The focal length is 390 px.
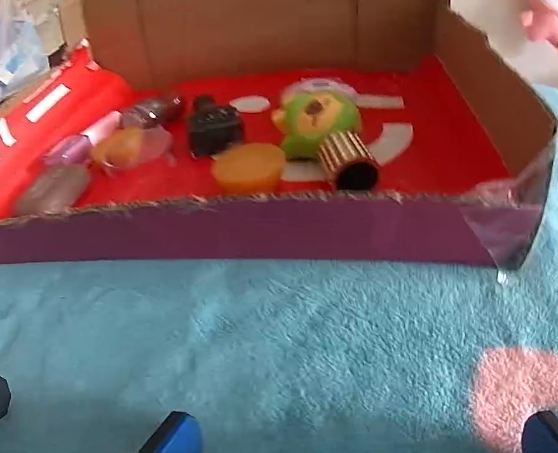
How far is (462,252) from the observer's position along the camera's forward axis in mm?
142

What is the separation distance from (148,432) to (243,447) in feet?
0.113

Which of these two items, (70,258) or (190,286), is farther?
(70,258)

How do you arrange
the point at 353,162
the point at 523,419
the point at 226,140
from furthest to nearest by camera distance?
the point at 226,140, the point at 353,162, the point at 523,419

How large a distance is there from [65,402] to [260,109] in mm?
240

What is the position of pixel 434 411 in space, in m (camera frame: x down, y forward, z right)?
(0.057, 0.104, 0.048)

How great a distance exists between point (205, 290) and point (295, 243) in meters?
0.042

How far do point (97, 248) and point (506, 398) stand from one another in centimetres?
18.2

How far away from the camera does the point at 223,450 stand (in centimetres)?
10.5

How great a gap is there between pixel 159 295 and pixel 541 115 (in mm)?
165

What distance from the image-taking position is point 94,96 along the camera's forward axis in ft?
1.138

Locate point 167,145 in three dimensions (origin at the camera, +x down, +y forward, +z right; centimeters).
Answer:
(-5.7, 25.7, -7.7)

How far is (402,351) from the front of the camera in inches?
4.86

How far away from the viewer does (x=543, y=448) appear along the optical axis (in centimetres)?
6.9

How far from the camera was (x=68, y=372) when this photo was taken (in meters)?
0.136

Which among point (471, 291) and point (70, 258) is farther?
point (70, 258)

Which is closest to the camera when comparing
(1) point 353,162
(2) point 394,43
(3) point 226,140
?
(1) point 353,162

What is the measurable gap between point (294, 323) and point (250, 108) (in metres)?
0.205

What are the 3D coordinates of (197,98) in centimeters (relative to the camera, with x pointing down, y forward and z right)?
(-9.8, 28.2, -6.4)

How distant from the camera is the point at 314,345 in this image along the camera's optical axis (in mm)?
131

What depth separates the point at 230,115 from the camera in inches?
9.41

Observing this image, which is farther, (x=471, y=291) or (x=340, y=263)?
(x=340, y=263)

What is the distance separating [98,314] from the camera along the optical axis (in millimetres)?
158
